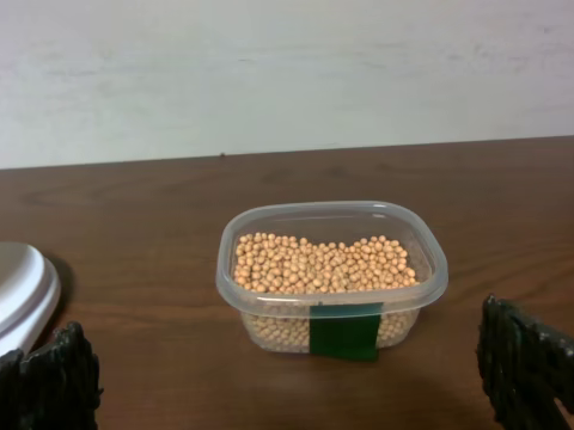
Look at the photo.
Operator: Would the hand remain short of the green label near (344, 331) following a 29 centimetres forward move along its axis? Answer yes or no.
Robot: No
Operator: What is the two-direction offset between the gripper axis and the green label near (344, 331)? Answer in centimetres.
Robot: 4.8 right; 11.0 down
